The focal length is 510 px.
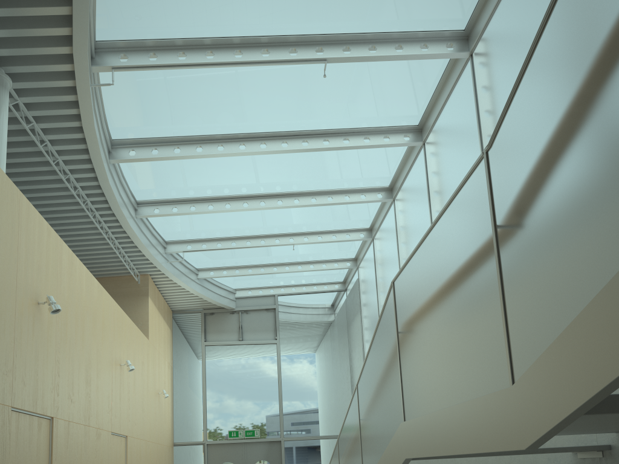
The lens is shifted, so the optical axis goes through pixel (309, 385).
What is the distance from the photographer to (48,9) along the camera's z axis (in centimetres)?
434

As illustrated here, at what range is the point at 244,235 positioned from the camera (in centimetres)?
1052

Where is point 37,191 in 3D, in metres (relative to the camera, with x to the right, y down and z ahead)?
(-3.79, -2.72, 7.17)

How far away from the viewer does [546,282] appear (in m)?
1.74

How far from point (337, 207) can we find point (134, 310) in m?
4.62

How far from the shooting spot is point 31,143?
20.1ft

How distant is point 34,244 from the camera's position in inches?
202

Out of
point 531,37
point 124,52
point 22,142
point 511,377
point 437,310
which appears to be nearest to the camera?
point 511,377

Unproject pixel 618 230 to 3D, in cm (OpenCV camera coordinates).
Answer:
(84, -42, 139)

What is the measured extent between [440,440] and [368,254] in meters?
9.24

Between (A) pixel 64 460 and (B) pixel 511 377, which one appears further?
(A) pixel 64 460

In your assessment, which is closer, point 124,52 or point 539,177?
point 539,177

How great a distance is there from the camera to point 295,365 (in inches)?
543

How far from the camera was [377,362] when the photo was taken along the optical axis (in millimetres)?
4201

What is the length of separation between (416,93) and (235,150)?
2.56 m

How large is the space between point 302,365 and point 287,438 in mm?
2002

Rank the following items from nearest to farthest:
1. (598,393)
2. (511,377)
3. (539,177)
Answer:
(598,393) < (539,177) < (511,377)

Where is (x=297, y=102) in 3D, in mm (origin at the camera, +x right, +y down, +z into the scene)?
(-152, -3666, 6644)

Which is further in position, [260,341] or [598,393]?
[260,341]

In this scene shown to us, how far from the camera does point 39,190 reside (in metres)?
7.17

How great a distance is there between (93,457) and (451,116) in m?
6.35

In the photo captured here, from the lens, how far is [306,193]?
902 cm

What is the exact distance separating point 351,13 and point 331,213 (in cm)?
464
